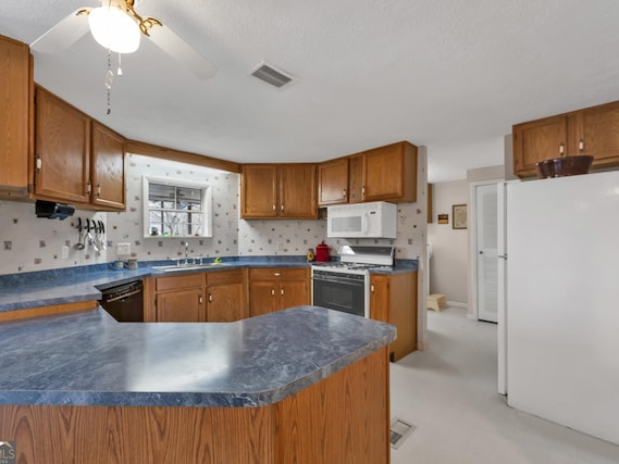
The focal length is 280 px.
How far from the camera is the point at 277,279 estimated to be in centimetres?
367

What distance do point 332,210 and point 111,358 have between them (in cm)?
313

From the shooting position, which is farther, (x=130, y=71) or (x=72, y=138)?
(x=72, y=138)

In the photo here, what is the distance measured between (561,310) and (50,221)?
12.9ft

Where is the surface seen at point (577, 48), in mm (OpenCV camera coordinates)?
(1486, -1026, 1633)

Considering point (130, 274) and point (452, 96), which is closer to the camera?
point (452, 96)

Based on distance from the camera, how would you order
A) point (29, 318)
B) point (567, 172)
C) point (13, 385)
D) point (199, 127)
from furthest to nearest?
point (199, 127) > point (567, 172) > point (29, 318) > point (13, 385)

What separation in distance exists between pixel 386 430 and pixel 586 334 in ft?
5.32

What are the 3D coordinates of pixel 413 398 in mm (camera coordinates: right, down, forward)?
(829, 1332, 2275)

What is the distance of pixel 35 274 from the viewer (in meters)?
2.08

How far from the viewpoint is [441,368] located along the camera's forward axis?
2.79m

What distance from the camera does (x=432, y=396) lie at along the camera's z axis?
2.31 m

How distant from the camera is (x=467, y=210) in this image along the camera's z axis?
185 inches

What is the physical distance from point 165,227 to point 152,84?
7.11 feet

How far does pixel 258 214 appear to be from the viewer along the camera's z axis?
13.0ft

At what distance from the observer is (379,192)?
3.31 metres

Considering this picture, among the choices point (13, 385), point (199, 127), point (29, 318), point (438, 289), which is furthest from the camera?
point (438, 289)

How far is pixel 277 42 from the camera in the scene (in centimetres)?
149

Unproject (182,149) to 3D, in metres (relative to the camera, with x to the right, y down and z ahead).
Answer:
(-1.54, -0.99, 3.26)

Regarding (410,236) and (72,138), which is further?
(410,236)

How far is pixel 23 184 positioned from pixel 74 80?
30.4 inches

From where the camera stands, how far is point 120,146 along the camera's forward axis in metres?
2.72

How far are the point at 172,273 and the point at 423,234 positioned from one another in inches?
112
